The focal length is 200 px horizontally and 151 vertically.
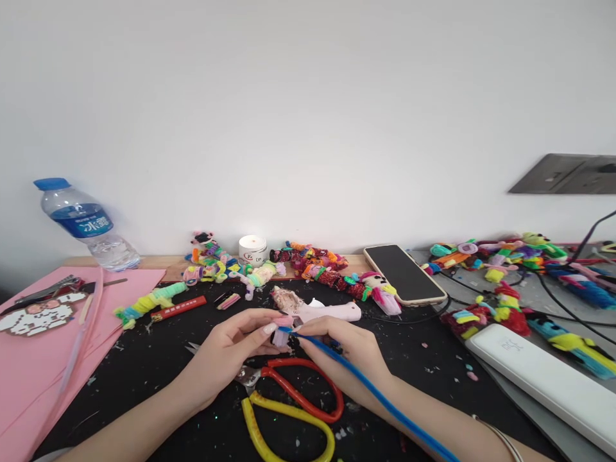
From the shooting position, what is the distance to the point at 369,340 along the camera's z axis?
20.8 cm

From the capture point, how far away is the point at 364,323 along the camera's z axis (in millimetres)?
323

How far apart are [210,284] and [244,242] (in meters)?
0.118

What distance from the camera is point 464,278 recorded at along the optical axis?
43.4 centimetres

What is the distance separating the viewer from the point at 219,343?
0.212 meters

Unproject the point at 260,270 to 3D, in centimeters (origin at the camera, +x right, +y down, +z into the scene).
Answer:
(-8.7, 9.6, 35.7)

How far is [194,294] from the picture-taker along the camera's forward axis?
0.330m

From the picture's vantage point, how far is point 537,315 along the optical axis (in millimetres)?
340

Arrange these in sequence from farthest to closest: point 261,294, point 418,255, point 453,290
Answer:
1. point 418,255
2. point 453,290
3. point 261,294

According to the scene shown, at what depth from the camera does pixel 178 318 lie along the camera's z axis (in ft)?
0.956

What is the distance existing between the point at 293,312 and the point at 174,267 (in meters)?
0.273

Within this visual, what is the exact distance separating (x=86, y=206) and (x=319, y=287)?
0.411 metres

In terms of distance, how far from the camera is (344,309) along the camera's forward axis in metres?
0.315

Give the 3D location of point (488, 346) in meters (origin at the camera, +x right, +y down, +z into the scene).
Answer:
(0.232, 0.200, 0.287)

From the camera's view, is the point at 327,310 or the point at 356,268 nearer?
the point at 327,310

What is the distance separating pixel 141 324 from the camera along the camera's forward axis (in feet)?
0.894

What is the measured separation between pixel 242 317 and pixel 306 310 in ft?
0.347

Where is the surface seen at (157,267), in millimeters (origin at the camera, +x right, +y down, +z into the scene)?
(-305, 99, 381)

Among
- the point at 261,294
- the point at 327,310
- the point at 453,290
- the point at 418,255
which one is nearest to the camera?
the point at 327,310

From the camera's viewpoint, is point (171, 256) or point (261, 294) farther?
point (171, 256)

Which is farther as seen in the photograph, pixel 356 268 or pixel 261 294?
pixel 356 268

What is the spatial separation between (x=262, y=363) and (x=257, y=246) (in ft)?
0.729

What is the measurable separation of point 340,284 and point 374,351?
6.20 inches
